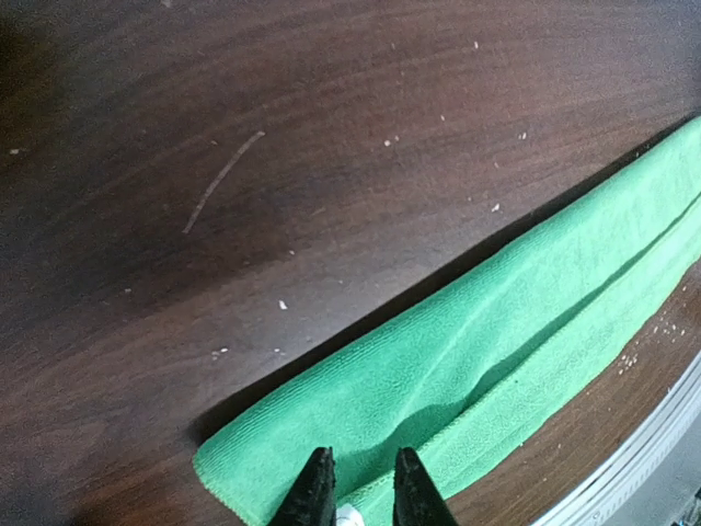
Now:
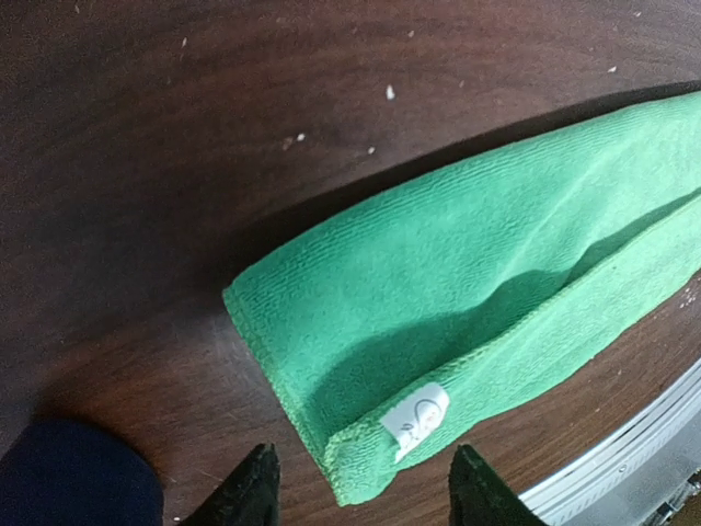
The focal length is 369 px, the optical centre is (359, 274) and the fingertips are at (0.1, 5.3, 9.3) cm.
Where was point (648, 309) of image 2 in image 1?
[576, 392]
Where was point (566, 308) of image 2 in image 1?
[470, 425]
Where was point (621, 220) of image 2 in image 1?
[519, 340]
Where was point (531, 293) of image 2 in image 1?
[431, 422]
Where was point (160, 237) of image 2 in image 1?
[144, 421]
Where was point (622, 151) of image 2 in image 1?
[509, 286]
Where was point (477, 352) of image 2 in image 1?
[380, 480]
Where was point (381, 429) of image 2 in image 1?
out of view
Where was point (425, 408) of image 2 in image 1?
[342, 522]
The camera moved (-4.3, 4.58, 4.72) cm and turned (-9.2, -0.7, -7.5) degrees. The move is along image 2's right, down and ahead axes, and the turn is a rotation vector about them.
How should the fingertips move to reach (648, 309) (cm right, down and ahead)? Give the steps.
In image 1: (576, 392)
Lens distortion: too large to triangulate
Depth ≈ 19.1 cm
Right of the camera ≈ 19.1 cm
Down from the camera ≈ 2.3 cm
From the fingertips = (right, down, depth) - fingertips = (19.1, 2.3, 19.1) - (0.1, 5.3, 9.3) = (19.0, -3.0, 9.8) cm
Would the fingertips close on that exact spot? no
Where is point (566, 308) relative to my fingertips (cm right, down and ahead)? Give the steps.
In image 1: (470, 425)
Lens distortion: too large to triangulate
Depth ≈ 15.2 cm
Right of the camera ≈ 9.6 cm
Down from the camera ≈ 1.6 cm
From the fingertips = (right, down, depth) - fingertips = (9.6, 1.6, 15.2) - (0.1, 5.3, 9.3) = (9.5, -3.7, 5.9) cm
Would the fingertips close on that exact spot? no
